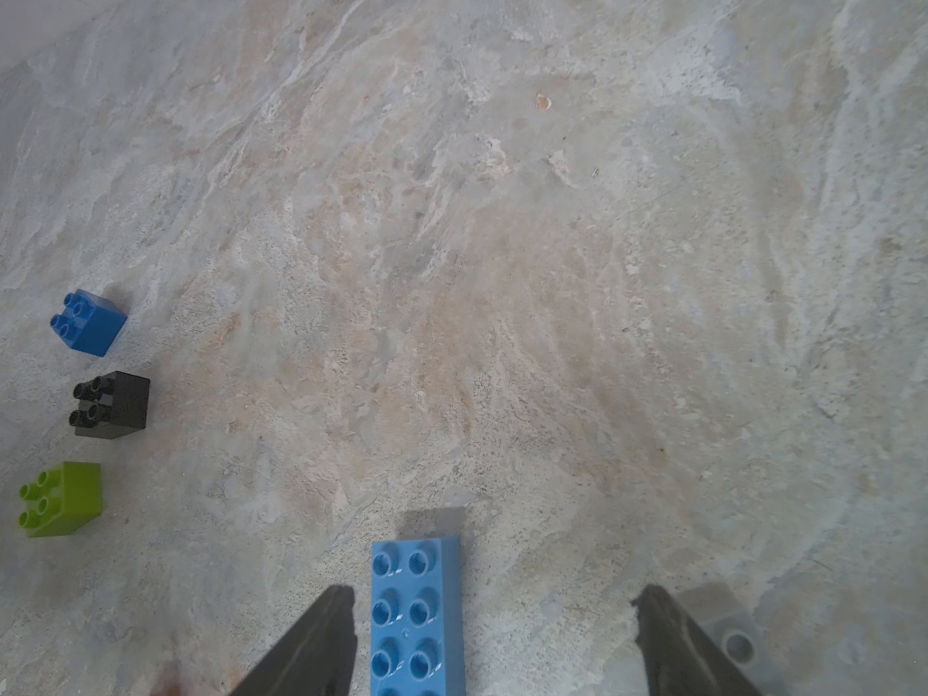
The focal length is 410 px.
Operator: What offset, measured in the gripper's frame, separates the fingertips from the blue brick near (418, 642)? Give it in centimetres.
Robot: 2.8 cm left, 6.8 cm down and 3.2 cm forward to get there.
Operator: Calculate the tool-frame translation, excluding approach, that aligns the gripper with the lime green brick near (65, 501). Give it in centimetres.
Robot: The sideways and vertical offset from the gripper's axis to the lime green brick near (65, 501) is 25.4 cm left and 8.6 cm down.
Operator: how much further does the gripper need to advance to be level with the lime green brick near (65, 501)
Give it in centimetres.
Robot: Looks like 11.9 cm.
